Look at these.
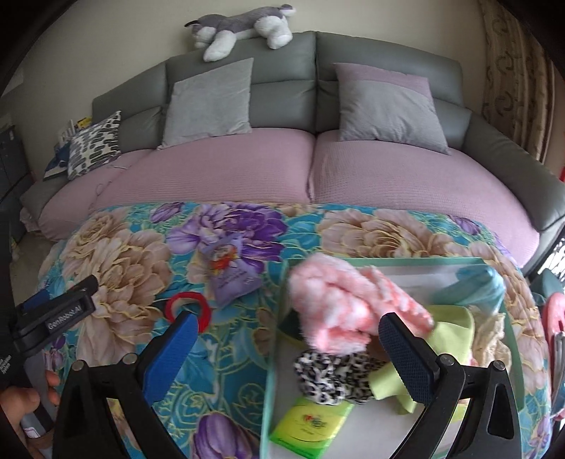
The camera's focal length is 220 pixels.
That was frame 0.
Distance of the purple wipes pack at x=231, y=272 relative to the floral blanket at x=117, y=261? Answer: 244 millimetres.
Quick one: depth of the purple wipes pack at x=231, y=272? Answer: 255 millimetres.
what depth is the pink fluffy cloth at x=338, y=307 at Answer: 149 millimetres.
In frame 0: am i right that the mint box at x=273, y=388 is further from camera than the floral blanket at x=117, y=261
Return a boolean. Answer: False
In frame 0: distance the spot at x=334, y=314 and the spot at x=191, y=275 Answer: 215 millimetres.
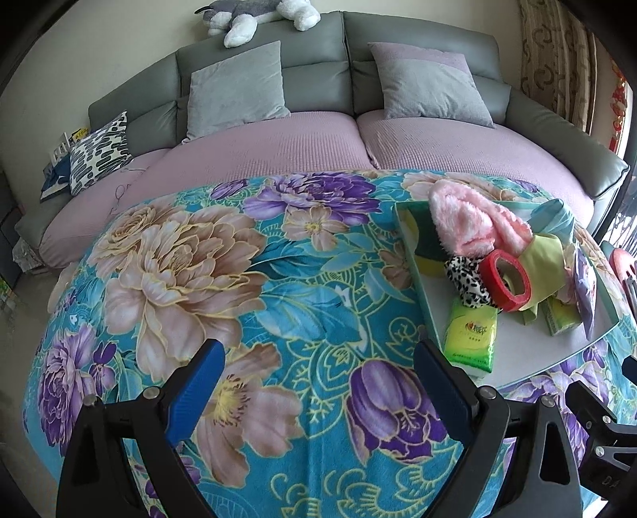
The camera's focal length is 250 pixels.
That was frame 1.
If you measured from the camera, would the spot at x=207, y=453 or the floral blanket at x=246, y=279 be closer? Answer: The spot at x=207, y=453.
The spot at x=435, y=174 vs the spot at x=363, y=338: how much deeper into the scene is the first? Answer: 170 millimetres.
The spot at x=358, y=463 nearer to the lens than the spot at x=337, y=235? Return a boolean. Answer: True
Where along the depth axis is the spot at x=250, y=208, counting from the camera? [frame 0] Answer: 382 millimetres.
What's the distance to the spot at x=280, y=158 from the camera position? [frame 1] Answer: 476 millimetres.
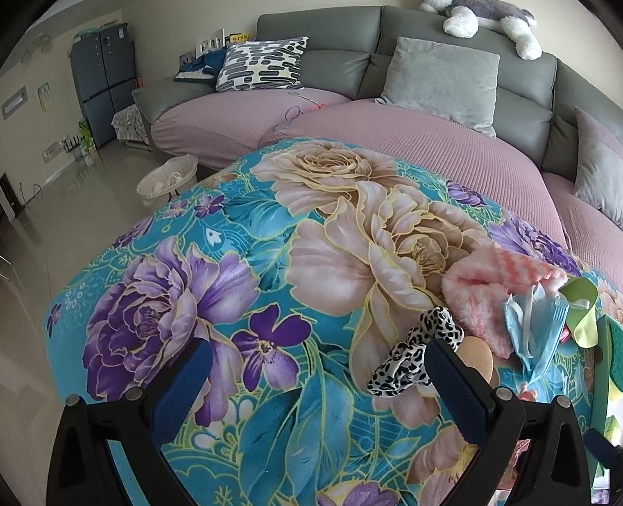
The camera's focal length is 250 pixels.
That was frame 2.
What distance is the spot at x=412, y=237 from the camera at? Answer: 271 millimetres.
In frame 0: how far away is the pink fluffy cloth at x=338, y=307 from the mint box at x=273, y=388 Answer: 100 millimetres.
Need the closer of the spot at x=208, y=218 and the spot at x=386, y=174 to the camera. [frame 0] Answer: The spot at x=208, y=218.
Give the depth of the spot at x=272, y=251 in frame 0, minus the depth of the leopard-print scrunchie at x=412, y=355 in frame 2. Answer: 166 millimetres.
